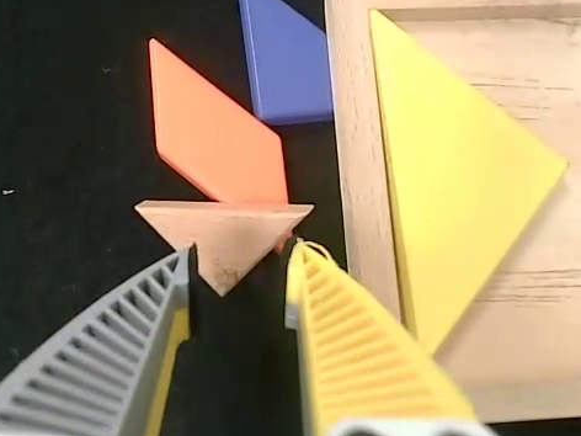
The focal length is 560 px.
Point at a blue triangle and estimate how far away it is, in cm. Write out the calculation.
Location: (283, 43)
Edge pixels: (245, 50), (325, 40)
Size in pixels = √((325 − 245)² + (50 − 40)²) = 81 px
Real size ≈ 2.4 cm
Depth = focal length × real size ÷ size in pixels = 560 × 2.4 ÷ 81 = 16.6 cm
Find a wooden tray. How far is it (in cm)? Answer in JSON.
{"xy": [540, 349], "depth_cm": 14.9}
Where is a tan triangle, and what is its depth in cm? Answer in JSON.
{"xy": [234, 235], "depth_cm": 14.6}
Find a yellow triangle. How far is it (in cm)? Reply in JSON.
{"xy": [469, 174], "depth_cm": 15.1}
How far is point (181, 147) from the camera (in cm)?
15.7
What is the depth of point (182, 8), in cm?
17.5
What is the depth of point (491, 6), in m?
0.167
